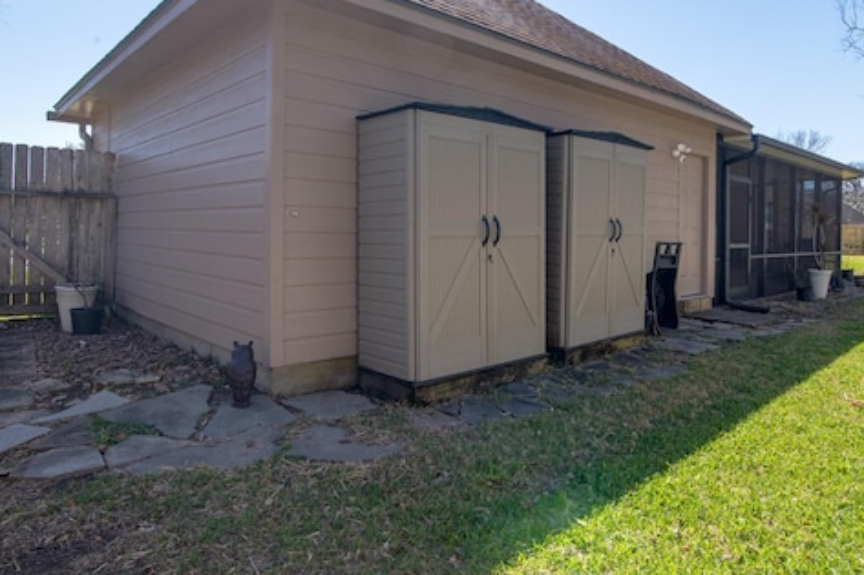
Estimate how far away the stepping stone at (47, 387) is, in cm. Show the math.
Edge pixels: (31, 388), (70, 384)
True size ≈ 28.2 cm
Size in pixels = √((70 − 31)² + (388 − 384)²) = 39 px
Focal length ≈ 570 px
Distance = focal length × true size / size in pixels = 570 × 28.2 / 39 = 412.2 cm
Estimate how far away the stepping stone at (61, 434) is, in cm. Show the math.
Edge pixels: (30, 445), (92, 438)
True size ≈ 34.1 cm
Size in pixels = √((92 − 30)² + (445 − 438)²) = 62 px
Distance = focal length × true size / size in pixels = 570 × 34.1 / 62 = 313.5 cm
